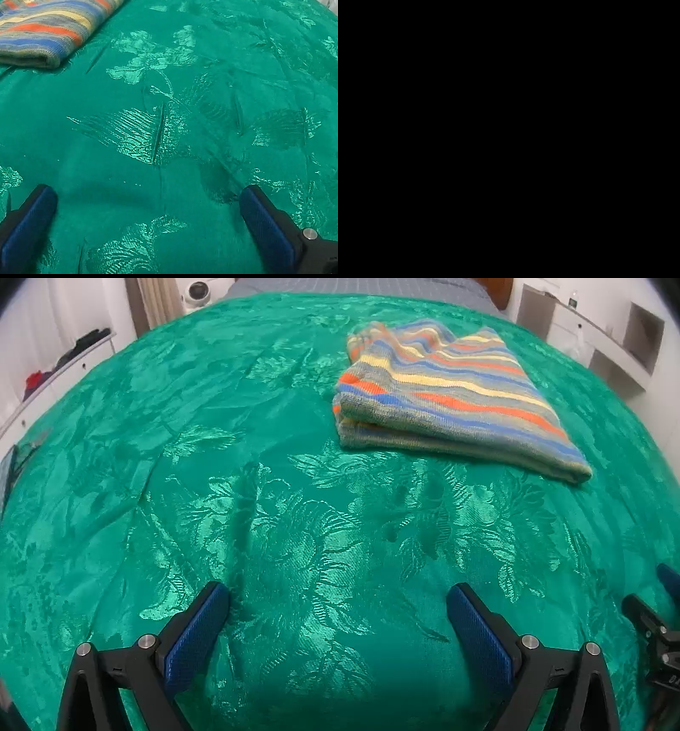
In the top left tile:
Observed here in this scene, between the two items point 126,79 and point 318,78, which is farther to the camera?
point 318,78

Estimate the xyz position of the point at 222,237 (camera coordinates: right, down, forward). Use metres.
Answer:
(0.025, 0.046, 0.090)

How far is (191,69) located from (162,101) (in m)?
0.042

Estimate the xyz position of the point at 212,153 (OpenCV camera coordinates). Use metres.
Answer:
(0.023, 0.009, 0.115)

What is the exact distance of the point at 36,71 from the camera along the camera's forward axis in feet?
0.467

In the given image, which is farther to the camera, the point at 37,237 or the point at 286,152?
the point at 286,152

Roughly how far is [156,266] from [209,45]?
178mm

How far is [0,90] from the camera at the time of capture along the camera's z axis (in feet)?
0.417

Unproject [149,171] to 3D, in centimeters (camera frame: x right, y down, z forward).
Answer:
(-0.9, 1.6, 10.4)

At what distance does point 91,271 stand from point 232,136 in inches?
4.00

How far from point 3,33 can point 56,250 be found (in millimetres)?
207

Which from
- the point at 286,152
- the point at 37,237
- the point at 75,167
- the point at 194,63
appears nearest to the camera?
the point at 37,237

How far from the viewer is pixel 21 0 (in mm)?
216

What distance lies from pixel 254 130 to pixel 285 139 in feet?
0.078

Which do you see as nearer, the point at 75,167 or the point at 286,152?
the point at 75,167

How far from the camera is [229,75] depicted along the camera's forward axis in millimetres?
157

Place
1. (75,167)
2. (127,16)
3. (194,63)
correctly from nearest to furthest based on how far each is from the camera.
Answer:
(75,167) → (194,63) → (127,16)

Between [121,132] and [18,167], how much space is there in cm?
6.1

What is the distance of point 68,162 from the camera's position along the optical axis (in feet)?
0.330

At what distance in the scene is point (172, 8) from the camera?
236 millimetres

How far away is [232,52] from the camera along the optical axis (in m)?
0.179

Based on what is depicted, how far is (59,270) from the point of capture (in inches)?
2.83

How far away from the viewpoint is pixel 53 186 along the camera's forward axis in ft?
0.303
